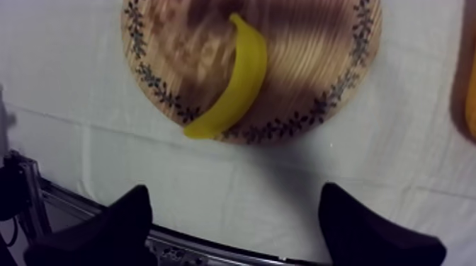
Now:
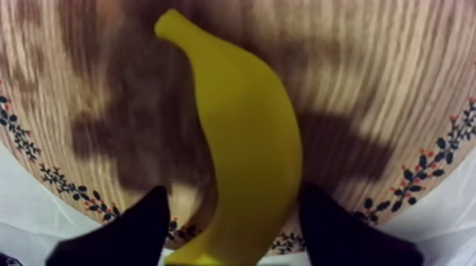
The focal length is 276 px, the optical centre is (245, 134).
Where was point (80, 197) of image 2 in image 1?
[153, 85]
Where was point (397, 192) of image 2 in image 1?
[310, 113]
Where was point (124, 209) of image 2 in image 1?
[175, 96]
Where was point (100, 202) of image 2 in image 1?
[163, 90]
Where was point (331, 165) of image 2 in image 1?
[279, 89]
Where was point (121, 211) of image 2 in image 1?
[172, 98]
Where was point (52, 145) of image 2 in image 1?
[156, 53]
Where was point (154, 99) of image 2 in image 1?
[216, 44]
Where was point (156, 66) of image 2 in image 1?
[222, 32]
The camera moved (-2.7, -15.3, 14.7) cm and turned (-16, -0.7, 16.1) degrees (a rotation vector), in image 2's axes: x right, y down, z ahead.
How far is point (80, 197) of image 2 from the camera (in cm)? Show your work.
Match in image 1: (153, 85)
Lens distortion: too large to triangulate
Estimated depth ≈ 15.1 cm
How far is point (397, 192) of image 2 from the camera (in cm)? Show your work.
Match in image 1: (310, 113)
Lens distortion: too large to triangulate
Estimated depth ≈ 12.9 cm
